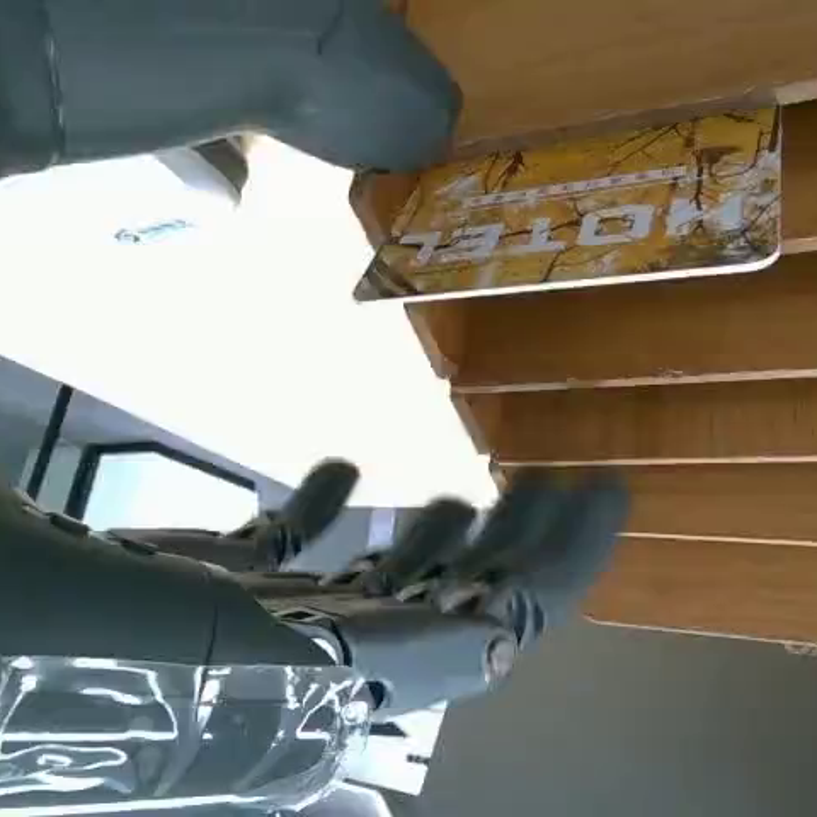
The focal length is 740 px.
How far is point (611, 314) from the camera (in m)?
0.15
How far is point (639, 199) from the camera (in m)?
0.10
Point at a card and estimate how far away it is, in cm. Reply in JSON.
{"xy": [591, 199], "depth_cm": 9.9}
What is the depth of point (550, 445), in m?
0.17
